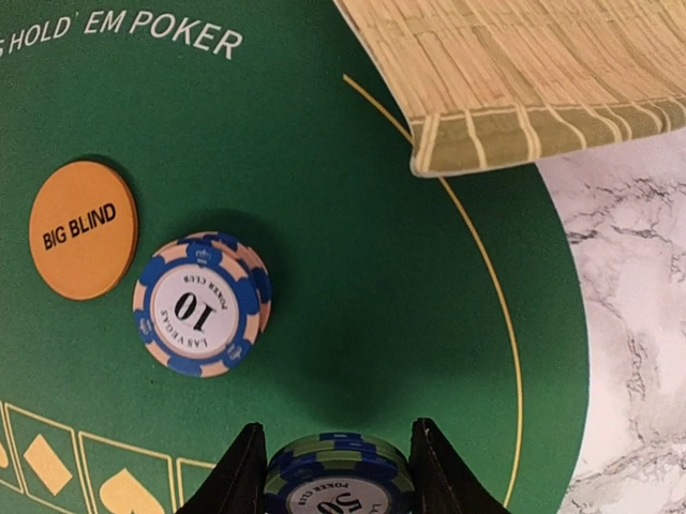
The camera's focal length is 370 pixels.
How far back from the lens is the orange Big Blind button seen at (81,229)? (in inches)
Roughly 4.3 inches.
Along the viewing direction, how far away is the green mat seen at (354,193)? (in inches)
I'd estimate 4.6 inches.
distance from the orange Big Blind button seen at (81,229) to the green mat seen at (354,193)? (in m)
The distance is about 0.095 meters.
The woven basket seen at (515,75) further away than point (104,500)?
No
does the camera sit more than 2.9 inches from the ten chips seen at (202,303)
Yes
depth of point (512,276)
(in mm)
Somewhere near 120 millimeters.
